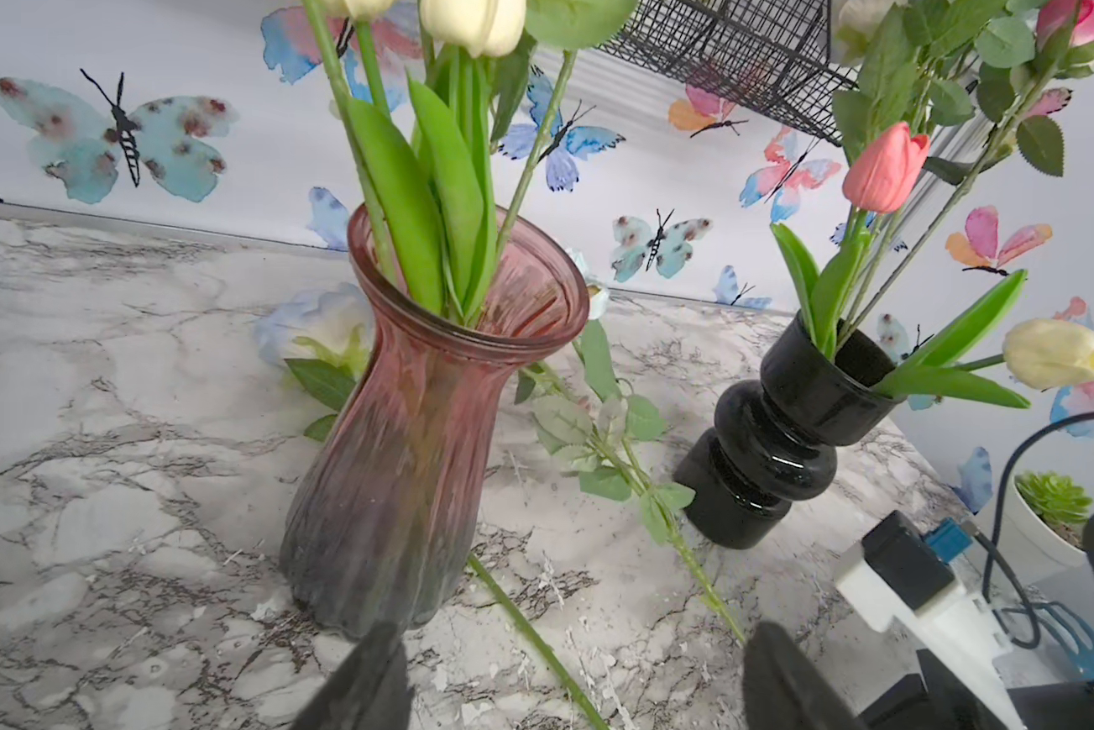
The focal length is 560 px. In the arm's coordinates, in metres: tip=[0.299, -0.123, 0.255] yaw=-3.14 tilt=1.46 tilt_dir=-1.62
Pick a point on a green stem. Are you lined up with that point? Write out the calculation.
Green stem: pixel (521, 624)
Where the gripper would land if lowered vertically: below the picture
Error right in the picture: about 0.068 m
Error up in the picture: about 0.139 m
Picture right, in the arm's axes = (cos(yaw), sin(yaw)) = (cos(-3.14), sin(-3.14)) = (-1.000, -0.002)
Picture up, in the arm's axes = (-sin(yaw), cos(yaw)) = (0.002, -1.000)
Move = error right * picture right + error up * picture up = 0.068 * (-1.000, -0.002) + 0.139 * (0.002, -1.000) = (-0.068, -0.139) m
New position = tip + move = (0.299, -0.123) + (-0.068, -0.139) = (0.231, -0.262) m
Distance to move = sqrt((-0.068)^2 + (-0.139)^2) = 0.155 m
Lined up (within 0.02 m)? 0.155 >= 0.02, so no
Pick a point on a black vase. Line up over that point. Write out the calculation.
Black vase: pixel (762, 459)
Where the gripper would land if lowered vertically: below the picture
Error right in the picture: about 0.228 m
Error up in the picture: about 0.255 m
Picture right, in the arm's axes = (cos(yaw), sin(yaw)) = (cos(-3.14), sin(-3.14)) = (-1.000, -0.002)
Picture up, in the arm's axes = (-sin(yaw), cos(yaw)) = (0.002, -1.000)
Move = error right * picture right + error up * picture up = 0.228 * (-1.000, -0.002) + 0.255 * (0.002, -1.000) = (-0.227, -0.255) m
New position = tip + move = (0.299, -0.123) + (-0.227, -0.255) = (0.072, -0.378) m
Distance to move = sqrt((-0.227)^2 + (-0.255)^2) = 0.341 m
Lined up before moving (within 0.02 m)? 0.341 >= 0.02, so no
